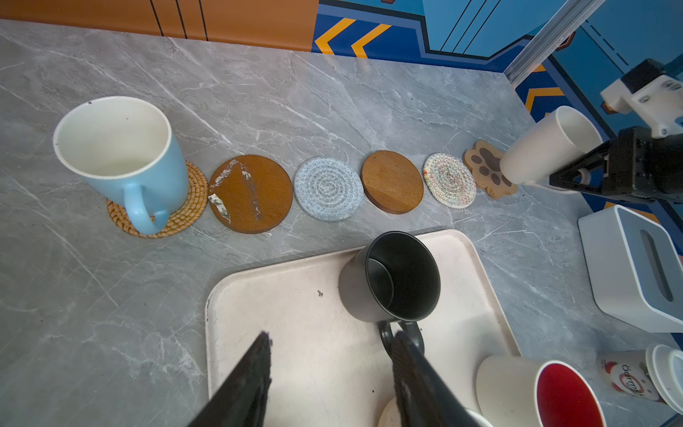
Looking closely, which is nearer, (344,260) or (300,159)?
(344,260)

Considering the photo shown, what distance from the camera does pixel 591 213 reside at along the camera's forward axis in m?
0.466

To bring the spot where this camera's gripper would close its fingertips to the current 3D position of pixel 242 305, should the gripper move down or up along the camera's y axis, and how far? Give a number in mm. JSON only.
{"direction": "down", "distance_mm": 52}

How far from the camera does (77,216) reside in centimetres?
27.0

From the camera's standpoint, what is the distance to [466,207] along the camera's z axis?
42.4 cm

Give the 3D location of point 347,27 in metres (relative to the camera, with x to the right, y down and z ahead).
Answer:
(0.030, -0.350, 0.493)

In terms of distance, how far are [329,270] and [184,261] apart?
17.3cm

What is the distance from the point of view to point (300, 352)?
270mm

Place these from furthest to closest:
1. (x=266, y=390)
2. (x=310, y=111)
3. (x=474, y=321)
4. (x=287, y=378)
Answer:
(x=310, y=111), (x=474, y=321), (x=287, y=378), (x=266, y=390)

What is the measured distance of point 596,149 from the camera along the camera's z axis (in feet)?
0.970

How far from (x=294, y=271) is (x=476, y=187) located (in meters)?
0.369

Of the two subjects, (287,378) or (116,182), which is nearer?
(116,182)

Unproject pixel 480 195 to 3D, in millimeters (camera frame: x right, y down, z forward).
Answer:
(275, -24, 445)

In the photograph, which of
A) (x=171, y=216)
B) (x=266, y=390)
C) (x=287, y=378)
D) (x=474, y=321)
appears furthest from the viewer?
(x=474, y=321)

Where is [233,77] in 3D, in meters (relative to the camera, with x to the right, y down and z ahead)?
(-0.170, -0.212, 0.411)

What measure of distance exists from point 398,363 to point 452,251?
33.1 cm

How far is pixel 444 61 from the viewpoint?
0.616 meters

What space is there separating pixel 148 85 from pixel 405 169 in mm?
421

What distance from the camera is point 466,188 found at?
17.05 inches

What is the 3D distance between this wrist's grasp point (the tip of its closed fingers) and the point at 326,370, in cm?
21.2

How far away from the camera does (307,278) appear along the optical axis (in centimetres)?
30.4

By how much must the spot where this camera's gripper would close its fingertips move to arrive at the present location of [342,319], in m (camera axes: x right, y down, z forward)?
(0.012, 0.076, 0.201)

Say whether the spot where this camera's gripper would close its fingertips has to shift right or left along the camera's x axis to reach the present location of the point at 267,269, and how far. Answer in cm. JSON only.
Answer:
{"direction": "left", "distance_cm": 7.8}

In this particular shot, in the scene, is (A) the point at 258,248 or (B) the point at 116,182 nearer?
(B) the point at 116,182

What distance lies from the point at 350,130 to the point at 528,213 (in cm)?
37.2

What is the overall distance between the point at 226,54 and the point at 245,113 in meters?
0.131

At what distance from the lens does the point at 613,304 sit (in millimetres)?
390
